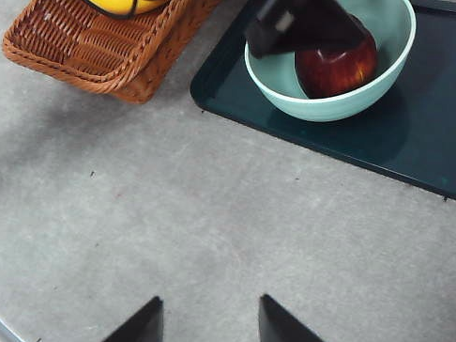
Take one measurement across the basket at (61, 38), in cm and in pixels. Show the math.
Actual span ≈ 19.0 cm
Edge pixels: (3, 43), (187, 43)
Span in pixels = 187 - 3 = 184 px
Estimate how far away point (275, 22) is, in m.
0.27
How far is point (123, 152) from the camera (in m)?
0.41
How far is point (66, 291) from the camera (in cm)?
36.3
